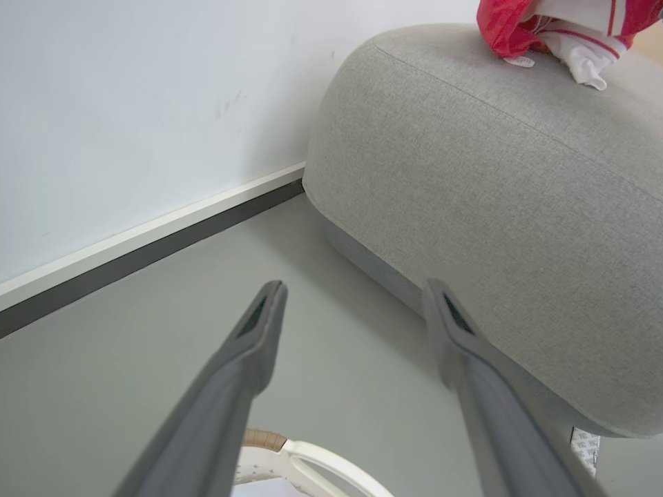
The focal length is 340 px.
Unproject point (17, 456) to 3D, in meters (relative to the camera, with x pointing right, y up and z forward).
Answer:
(-0.303, -0.200, 0.309)

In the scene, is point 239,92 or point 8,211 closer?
point 8,211

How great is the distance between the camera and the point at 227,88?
1.430 feet

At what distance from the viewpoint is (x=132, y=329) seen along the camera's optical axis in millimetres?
426

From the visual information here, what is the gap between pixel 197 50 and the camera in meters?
0.378

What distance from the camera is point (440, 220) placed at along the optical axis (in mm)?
374

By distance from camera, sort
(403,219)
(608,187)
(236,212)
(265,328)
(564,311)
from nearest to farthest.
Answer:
1. (265,328)
2. (608,187)
3. (564,311)
4. (403,219)
5. (236,212)

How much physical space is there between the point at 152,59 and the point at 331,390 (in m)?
0.422

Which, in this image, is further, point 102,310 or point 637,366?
point 102,310

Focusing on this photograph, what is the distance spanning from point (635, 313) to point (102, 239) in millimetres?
580

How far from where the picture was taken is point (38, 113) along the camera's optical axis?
0.301 m

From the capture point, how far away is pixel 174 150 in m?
0.428

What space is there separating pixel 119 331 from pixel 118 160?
20.7cm

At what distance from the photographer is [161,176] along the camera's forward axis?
43.8 centimetres

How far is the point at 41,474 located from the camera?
0.996ft

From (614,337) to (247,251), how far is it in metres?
0.492

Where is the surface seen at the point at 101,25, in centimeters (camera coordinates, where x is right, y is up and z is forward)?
(-20.1, 19.6, 29.9)

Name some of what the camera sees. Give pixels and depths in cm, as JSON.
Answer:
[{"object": "dark baseboard", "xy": [111, 270], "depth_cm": 45.4}, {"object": "seat", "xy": [561, 208], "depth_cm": 30.0}]
